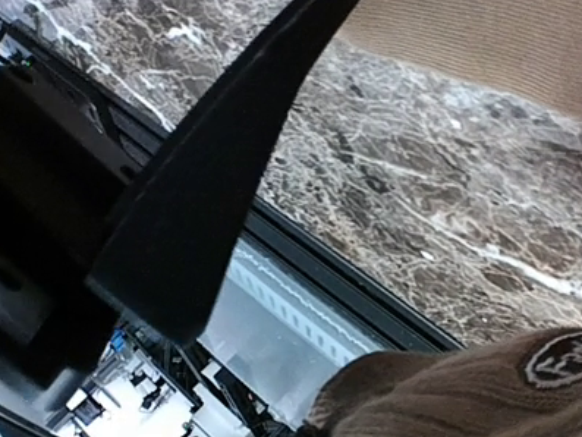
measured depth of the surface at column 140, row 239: 3 in
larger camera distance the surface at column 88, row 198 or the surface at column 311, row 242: The surface at column 311, row 242
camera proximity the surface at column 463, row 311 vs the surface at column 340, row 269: The surface at column 463, row 311
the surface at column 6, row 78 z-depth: 4 in
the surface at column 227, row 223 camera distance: 3 in
